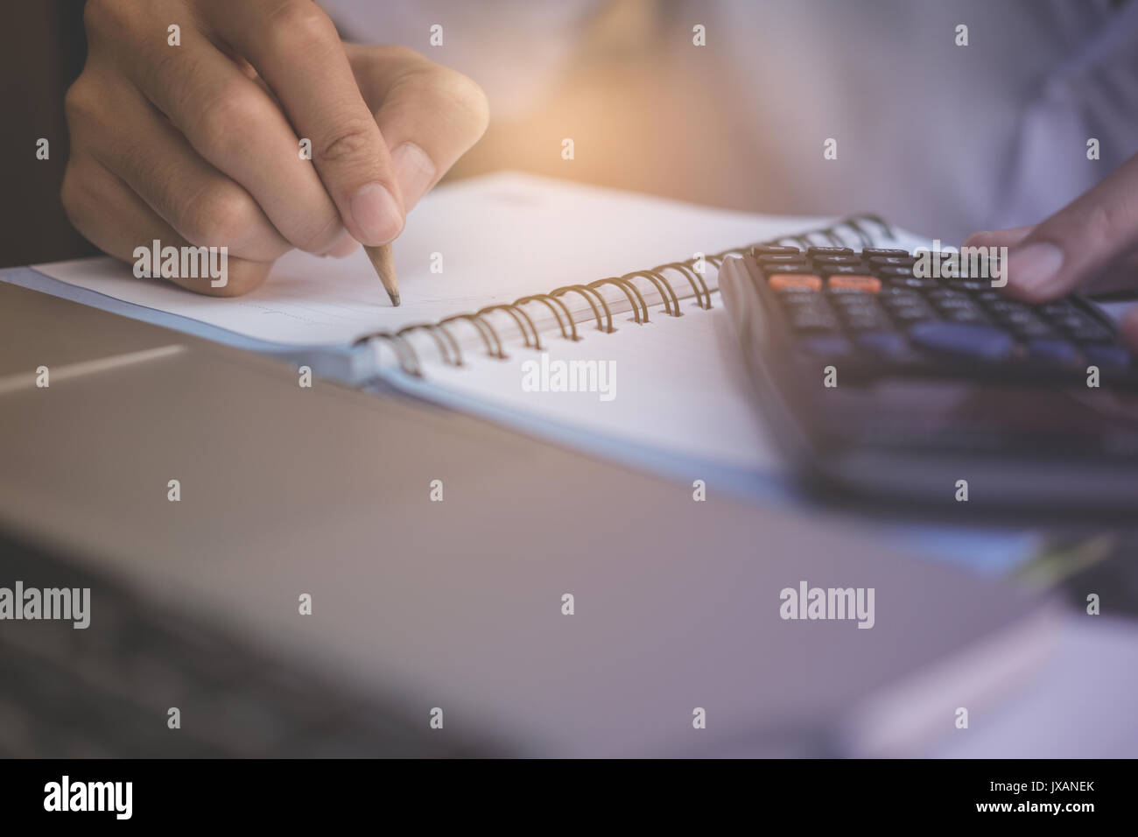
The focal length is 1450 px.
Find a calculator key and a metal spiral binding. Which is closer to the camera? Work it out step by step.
Calculator key: pixel (964, 340), depth ≈ 30.7 cm
Metal spiral binding: pixel (598, 299), depth ≈ 36.2 cm
Compare the depths: 30.7 < 36.2
Closer to the camera: calculator key
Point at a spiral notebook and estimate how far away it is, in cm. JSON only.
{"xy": [516, 317], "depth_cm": 34.1}
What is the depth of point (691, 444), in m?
0.288
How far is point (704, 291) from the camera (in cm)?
38.3
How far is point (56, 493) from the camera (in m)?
0.264
